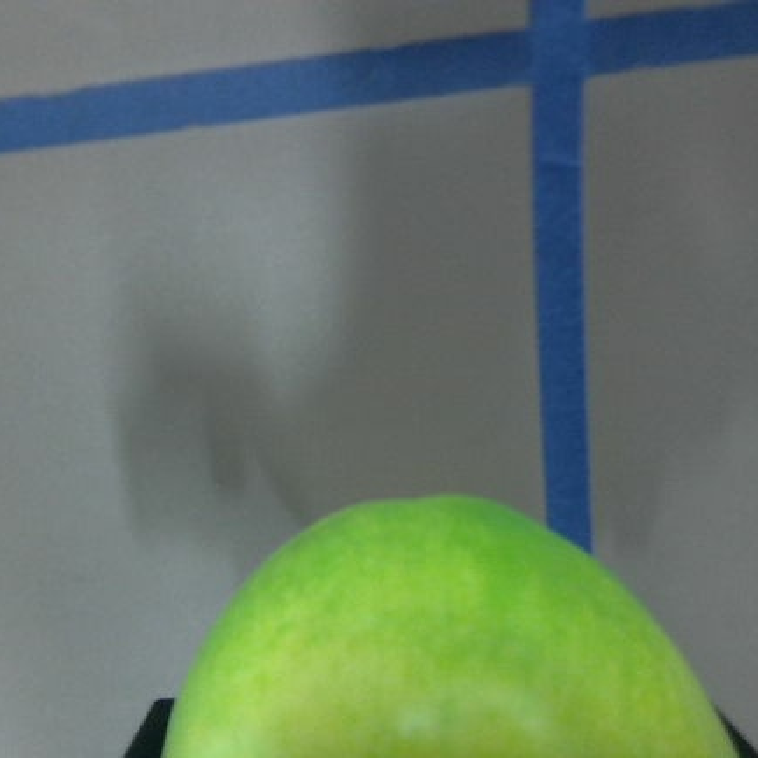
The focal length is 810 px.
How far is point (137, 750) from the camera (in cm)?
12.5
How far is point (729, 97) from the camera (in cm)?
16.1
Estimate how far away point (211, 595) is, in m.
0.193
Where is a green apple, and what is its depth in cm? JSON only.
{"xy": [429, 674], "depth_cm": 11.2}
